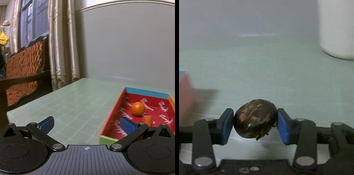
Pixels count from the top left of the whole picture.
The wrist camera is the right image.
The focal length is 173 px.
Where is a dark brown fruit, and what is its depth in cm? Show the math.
Position in the image: (255, 117)
Edge pixels: (247, 103), (265, 135)
Apparent span = sqrt((265 - 247)**2 + (135 - 103)**2) = 37 px
Actual span ~ 2.7 cm
Distance = focal length * actual span / apparent span = 173 * 2.7 / 37 = 12.6 cm
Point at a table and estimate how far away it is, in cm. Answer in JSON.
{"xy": [305, 80], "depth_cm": 28.4}
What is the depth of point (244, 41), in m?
0.511
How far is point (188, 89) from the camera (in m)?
0.255
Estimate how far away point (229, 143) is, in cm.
19.0
